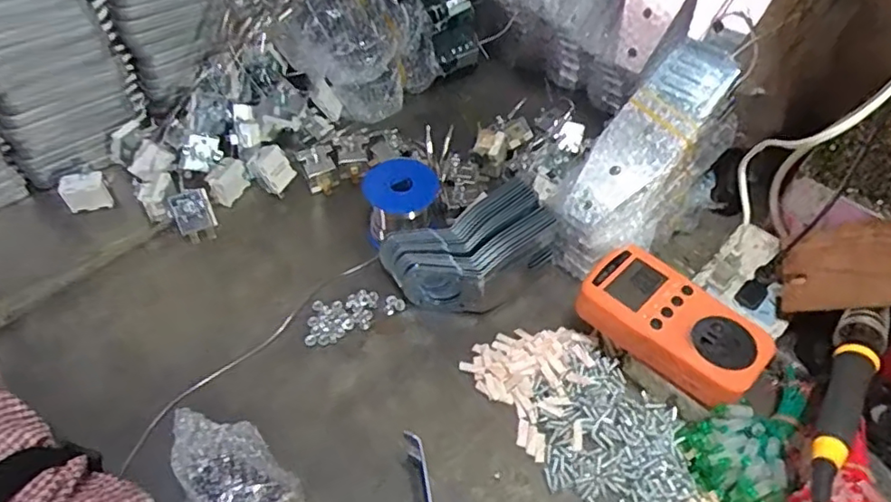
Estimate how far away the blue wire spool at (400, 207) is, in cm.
52.3
